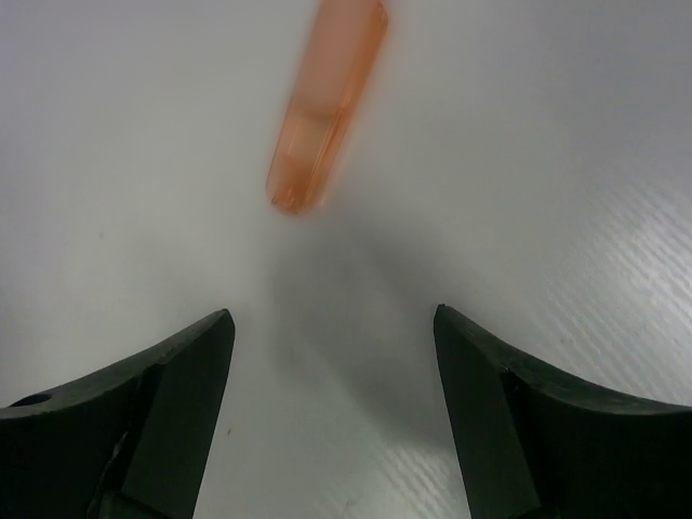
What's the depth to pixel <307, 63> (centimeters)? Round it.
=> 17 cm
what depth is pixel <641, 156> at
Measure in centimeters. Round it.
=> 13 cm
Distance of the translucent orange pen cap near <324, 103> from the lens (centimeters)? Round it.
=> 16 cm
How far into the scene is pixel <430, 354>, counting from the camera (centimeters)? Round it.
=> 15 cm
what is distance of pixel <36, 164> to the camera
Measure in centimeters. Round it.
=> 24 cm
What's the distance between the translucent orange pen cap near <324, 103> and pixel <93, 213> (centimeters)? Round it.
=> 14 cm
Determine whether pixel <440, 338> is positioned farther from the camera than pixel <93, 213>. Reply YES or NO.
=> NO
